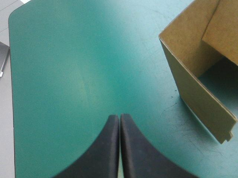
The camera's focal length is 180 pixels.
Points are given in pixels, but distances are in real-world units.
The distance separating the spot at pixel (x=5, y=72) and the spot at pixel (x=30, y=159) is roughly 1528 millimeters.
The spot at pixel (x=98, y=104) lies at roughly 386 millimeters from the camera.
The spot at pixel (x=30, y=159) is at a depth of 394 millimeters.
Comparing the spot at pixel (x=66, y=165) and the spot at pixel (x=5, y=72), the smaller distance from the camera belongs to the spot at pixel (x=66, y=165).
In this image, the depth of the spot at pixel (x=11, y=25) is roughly 582 millimeters.
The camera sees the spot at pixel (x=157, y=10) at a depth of 416 millimeters.
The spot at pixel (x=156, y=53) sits 381 millimeters from the camera.
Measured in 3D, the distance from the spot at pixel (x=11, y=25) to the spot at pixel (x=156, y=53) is 474 millimeters.
